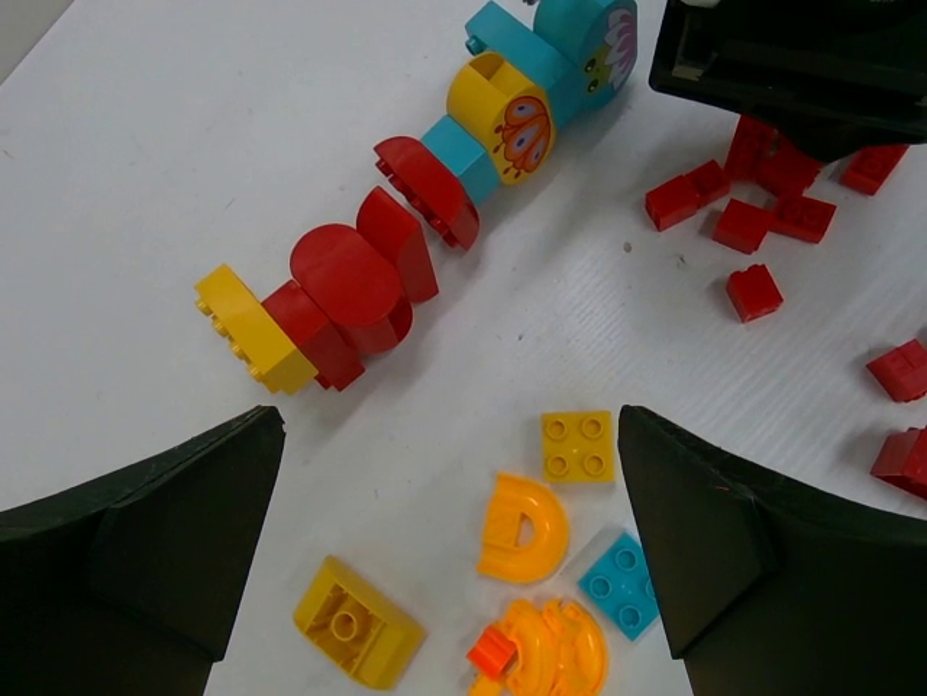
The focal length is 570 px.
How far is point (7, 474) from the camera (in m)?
0.372
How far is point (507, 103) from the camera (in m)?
0.252
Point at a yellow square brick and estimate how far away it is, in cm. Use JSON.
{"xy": [577, 441], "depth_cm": 25.4}
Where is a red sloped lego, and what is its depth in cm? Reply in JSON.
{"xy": [407, 163], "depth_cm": 27.6}
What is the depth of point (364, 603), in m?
0.262
